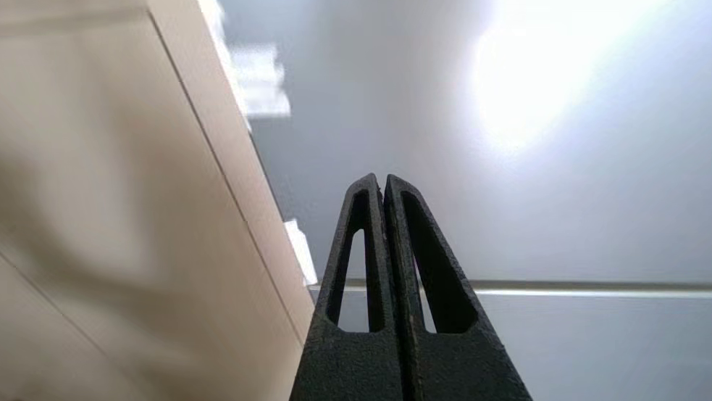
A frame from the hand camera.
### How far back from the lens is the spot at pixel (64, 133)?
around 49.0 centimeters

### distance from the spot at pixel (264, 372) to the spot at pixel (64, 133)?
around 53.4 centimeters

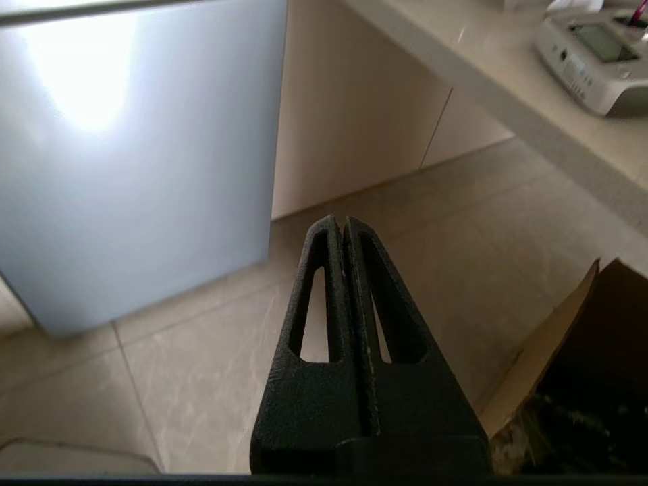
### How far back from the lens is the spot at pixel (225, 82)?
around 79.9 centimeters

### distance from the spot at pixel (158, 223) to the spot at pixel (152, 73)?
around 35.5 centimeters

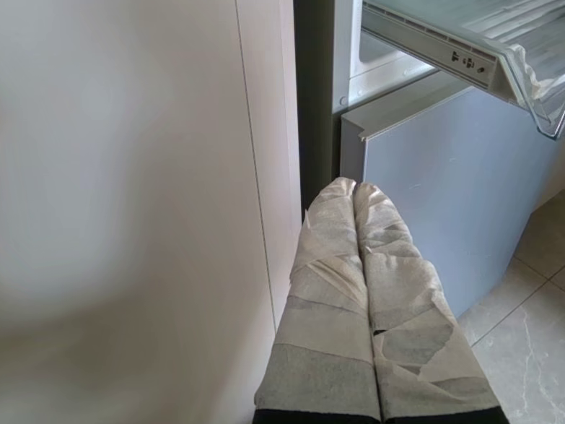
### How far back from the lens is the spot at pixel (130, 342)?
around 61.7 centimeters

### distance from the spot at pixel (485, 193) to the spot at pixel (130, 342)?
around 65.4 centimeters

